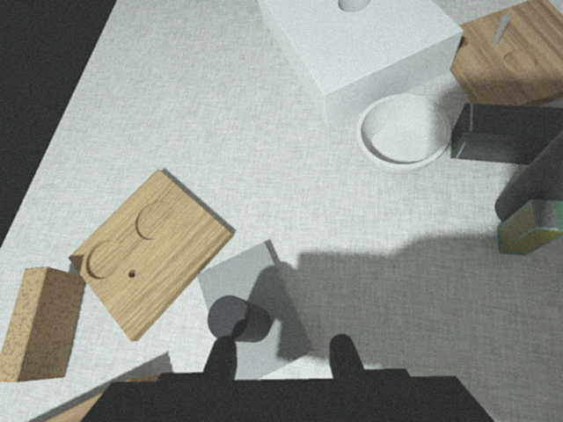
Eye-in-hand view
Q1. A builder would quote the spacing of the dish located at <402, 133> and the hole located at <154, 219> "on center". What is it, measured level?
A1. About 8.4 inches.

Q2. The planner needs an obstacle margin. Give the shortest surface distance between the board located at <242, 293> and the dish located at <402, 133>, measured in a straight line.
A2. About 4.0 inches.

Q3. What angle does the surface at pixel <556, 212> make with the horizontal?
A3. About 0°.

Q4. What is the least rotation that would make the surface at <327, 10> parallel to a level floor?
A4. About 0°.

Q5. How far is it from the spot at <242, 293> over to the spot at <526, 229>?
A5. About 7.3 inches.

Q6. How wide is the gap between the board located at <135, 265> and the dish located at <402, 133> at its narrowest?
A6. About 4.7 inches.

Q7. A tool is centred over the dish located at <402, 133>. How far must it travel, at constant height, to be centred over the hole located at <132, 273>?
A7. About 9.4 inches.

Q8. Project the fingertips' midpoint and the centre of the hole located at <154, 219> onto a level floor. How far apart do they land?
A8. About 6.4 inches.

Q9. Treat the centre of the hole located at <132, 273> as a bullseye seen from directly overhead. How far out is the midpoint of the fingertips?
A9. About 5.9 inches.

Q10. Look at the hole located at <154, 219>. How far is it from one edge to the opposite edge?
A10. About 1.4 inches.

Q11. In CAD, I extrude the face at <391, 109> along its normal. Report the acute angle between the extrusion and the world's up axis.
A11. About 72°.

